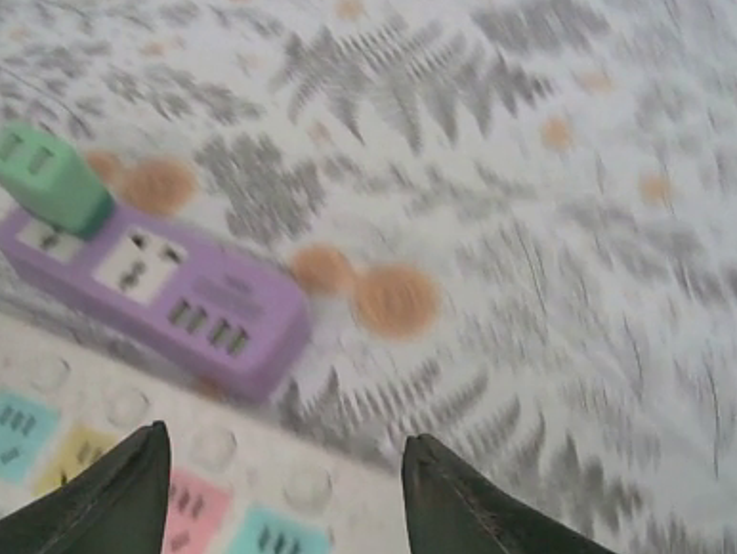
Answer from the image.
With the photo rotated by one half turn, is the teal plug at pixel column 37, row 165 to the right or left of the white power strip? Right
Which border of the image, left or right, is nearer to the teal plug? Left
